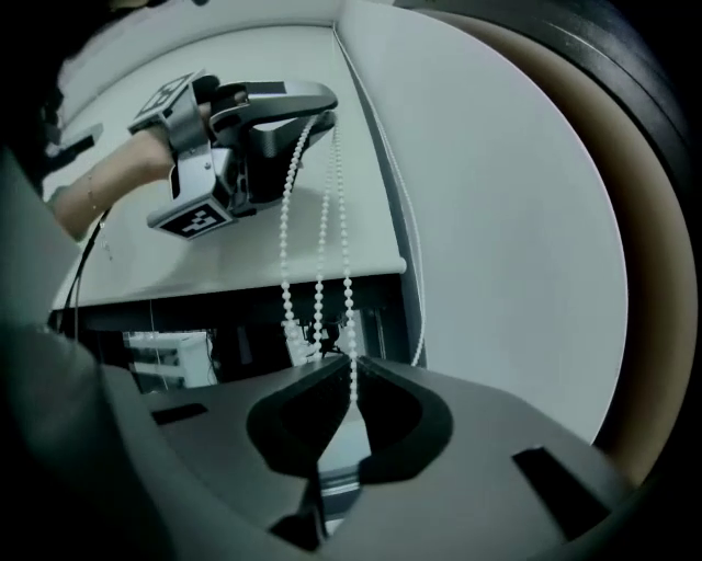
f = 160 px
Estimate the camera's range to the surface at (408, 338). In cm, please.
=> 25.1 cm.
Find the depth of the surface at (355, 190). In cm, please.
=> 25.0 cm.
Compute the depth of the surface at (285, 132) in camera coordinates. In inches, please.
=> 5.0 in.
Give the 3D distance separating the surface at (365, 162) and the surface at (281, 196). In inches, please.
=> 7.7 in.
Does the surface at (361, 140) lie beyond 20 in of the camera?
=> Nope.
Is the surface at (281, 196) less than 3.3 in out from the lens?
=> Nope.
